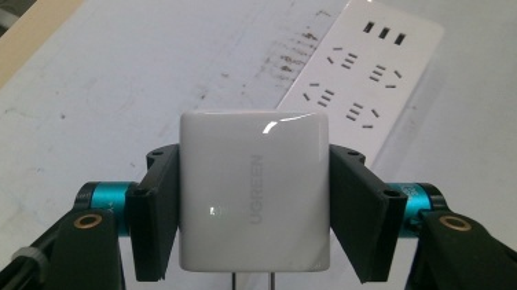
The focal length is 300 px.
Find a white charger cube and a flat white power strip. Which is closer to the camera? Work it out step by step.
White charger cube: at (253, 197), depth ≈ 9.2 cm
Flat white power strip: at (362, 68), depth ≈ 25.0 cm
Compare the depths: 9.2 < 25.0
Answer: white charger cube
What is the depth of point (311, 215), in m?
0.09
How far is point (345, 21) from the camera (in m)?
0.27
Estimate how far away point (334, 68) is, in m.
0.25
